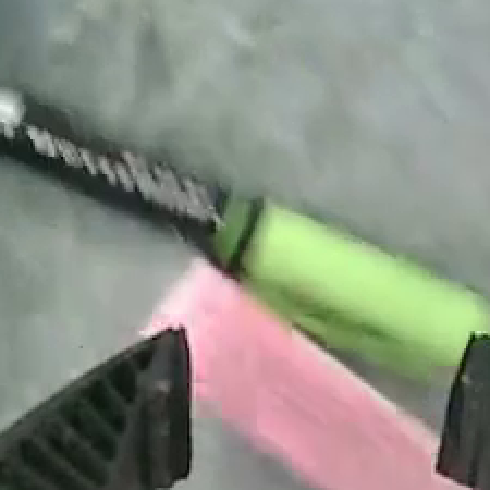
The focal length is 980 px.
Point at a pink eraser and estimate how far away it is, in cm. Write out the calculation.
Location: (303, 410)
Edges: (292, 468), (358, 380)
Apparent span = √((358 − 292)² + (468 − 380)²) = 110 px
Real span ≈ 1.7 cm
Distance from the camera = focal length × real span / apparent span = 980 × 1.7 / 110 = 15.1 cm
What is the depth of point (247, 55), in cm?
16.9
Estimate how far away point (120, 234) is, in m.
0.16
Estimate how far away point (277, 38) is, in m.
0.17
